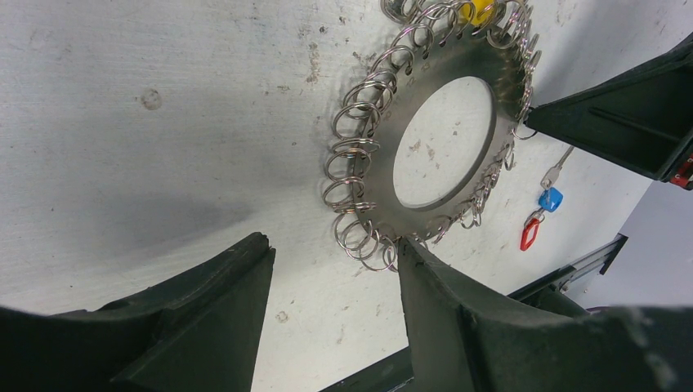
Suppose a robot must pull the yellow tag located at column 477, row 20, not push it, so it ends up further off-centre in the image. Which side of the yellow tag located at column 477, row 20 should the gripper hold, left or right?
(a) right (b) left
a
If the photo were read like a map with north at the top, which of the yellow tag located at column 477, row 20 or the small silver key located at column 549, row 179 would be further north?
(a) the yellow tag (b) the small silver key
a
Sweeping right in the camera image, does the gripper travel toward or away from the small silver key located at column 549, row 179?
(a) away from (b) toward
b
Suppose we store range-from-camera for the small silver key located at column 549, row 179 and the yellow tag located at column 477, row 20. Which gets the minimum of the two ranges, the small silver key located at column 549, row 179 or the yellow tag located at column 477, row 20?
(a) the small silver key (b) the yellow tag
b
